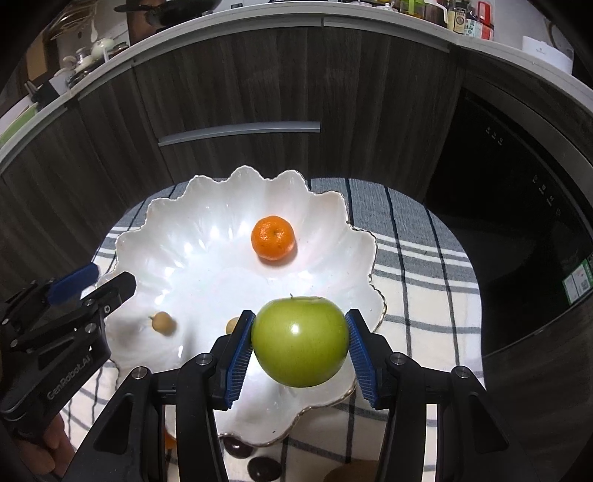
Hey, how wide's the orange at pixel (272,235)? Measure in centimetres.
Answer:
roughly 4.7 cm
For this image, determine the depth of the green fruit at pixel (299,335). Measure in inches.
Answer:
roughly 3.5 in
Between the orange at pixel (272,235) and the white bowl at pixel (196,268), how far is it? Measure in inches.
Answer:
roughly 4.2 in
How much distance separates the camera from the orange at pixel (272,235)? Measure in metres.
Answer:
roughly 0.235 m
